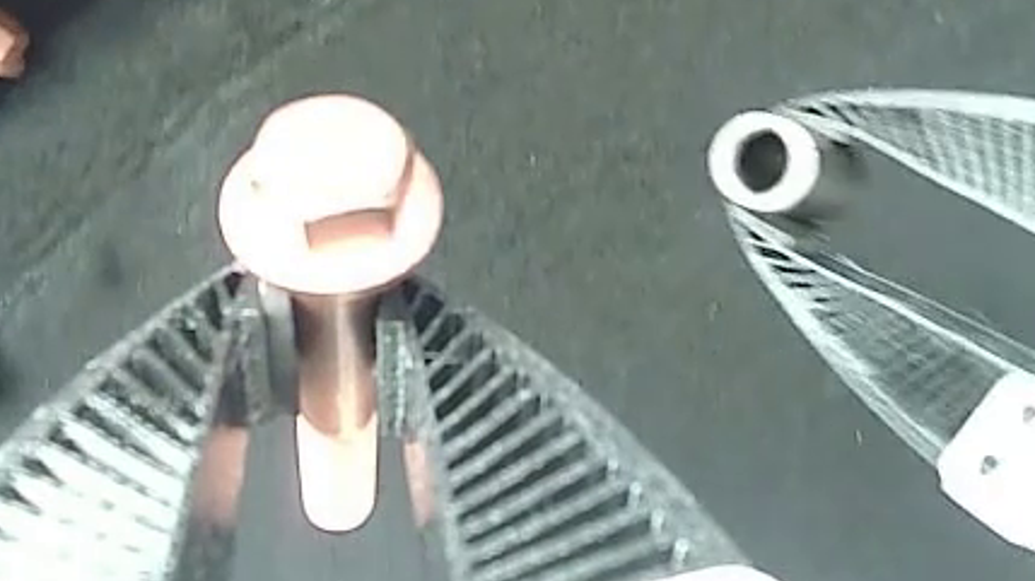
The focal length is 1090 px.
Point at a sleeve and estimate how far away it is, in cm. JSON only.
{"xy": [737, 145], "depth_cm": 20.0}
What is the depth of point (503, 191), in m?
0.28
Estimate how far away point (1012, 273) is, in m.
0.28
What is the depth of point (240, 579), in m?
0.30
